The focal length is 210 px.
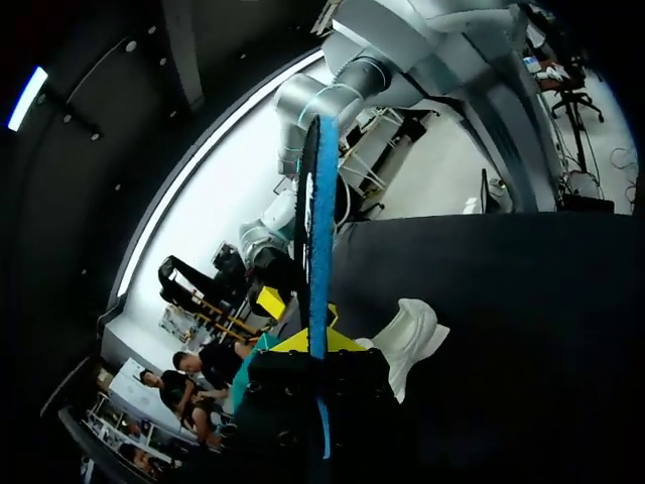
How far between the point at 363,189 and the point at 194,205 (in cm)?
282.2

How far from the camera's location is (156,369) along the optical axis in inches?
82.30

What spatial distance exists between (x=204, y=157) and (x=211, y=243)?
4.550ft

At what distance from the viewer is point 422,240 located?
0.578 m

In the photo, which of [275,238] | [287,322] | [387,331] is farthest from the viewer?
[287,322]

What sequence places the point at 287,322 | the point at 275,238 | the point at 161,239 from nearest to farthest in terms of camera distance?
the point at 275,238 → the point at 287,322 → the point at 161,239

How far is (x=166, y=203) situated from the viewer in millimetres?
2393

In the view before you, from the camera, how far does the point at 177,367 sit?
1321mm

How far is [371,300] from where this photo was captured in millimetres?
617

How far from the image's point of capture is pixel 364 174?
3.260 metres

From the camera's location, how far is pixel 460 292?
1.227 feet

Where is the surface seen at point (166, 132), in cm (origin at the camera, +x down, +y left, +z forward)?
(-168.7, 227.0, 218.0)

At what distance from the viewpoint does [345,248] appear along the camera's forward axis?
1.006 m

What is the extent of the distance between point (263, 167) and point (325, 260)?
3404 millimetres

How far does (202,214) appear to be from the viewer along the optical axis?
2870 millimetres

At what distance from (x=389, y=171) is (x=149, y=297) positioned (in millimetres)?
4587

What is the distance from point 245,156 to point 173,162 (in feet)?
3.775

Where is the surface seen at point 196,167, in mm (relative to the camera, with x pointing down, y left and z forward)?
(-1254, 1976, 2786)

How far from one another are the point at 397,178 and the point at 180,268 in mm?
3122

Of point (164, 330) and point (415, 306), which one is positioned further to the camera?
point (164, 330)

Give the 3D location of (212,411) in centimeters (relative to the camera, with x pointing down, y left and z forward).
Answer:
(183.2, 121.0, 160.2)

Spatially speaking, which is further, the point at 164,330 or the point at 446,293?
the point at 164,330

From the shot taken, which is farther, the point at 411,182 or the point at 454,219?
the point at 411,182
